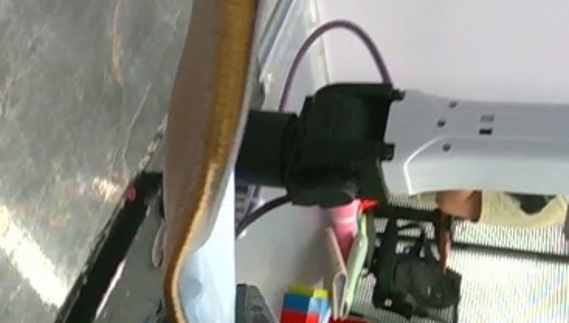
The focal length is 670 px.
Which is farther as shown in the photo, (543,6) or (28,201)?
(543,6)

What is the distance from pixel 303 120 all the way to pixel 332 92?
1.28 inches

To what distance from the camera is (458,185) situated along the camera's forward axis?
18.80 inches

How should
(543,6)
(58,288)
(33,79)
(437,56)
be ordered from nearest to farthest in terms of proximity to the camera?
(33,79) → (58,288) → (543,6) → (437,56)

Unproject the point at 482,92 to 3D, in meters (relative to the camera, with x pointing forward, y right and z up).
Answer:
(0.819, 0.231, 0.080)

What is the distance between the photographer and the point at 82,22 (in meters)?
0.373

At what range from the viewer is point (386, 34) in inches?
31.79

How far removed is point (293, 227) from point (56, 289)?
452 millimetres

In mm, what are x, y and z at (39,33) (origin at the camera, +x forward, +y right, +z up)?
(338, -126, 65)

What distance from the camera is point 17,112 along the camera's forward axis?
327 mm

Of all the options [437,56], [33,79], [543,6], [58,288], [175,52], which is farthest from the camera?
[437,56]

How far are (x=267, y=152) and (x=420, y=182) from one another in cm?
11.7

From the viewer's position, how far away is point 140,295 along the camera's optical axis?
0.460 m

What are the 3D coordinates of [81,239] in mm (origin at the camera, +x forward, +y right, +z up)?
(387, -121, -46)

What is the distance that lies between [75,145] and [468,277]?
4.211 metres

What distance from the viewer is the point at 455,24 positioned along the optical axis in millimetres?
769

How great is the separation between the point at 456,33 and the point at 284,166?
0.355 meters

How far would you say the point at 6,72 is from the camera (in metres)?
0.316

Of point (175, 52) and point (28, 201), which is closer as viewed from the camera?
point (28, 201)

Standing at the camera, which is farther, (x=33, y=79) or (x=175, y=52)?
(x=175, y=52)

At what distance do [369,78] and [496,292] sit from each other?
3.705 m

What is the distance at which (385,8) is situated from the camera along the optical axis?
78.2 cm

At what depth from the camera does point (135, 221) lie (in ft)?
1.474
